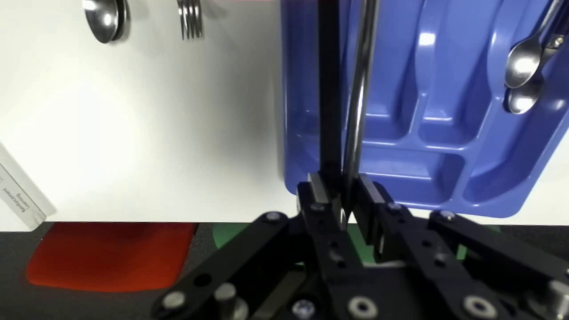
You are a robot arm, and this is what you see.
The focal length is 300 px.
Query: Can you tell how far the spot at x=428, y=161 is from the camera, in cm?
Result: 39.4
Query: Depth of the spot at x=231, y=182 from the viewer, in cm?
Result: 48.3
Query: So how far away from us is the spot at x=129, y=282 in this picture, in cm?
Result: 68.4
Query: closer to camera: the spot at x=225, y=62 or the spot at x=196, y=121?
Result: spot at x=225, y=62
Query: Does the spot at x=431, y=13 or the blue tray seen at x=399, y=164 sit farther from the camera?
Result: blue tray seen at x=399, y=164
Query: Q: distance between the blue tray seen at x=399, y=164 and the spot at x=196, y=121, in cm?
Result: 28.3
